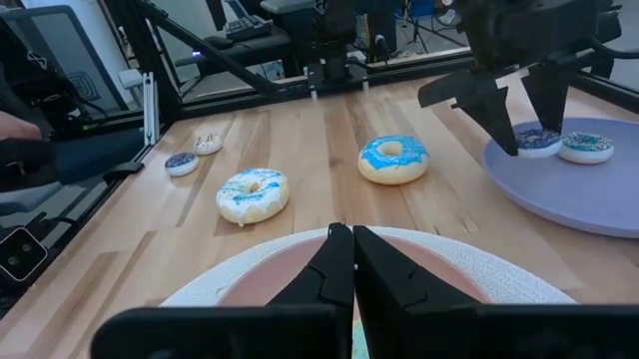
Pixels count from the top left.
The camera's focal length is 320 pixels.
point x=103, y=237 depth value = 38.7 centimetres
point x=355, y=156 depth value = 45.3 centimetres
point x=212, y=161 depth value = 51.4 centimetres
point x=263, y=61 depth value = 104.2 centimetres
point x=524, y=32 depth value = 27.8 centimetres
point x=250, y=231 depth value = 35.2 centimetres
